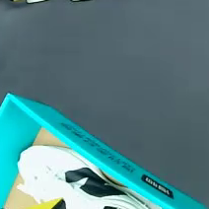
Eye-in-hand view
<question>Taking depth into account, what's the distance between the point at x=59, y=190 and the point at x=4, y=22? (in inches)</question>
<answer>roughly 19.8 in</answer>
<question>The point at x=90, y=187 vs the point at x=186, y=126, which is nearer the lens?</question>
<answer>the point at x=90, y=187</answer>
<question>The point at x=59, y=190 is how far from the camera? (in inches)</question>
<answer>That's 11.8 in.</answer>
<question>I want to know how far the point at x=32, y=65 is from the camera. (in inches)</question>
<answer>18.7 in.</answer>
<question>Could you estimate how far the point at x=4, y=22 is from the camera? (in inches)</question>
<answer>Estimated at 21.2 in.</answer>
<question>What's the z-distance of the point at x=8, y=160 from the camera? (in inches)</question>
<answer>Estimated at 14.9 in.</answer>
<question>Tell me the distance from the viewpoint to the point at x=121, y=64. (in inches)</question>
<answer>Maybe 16.4 in.</answer>
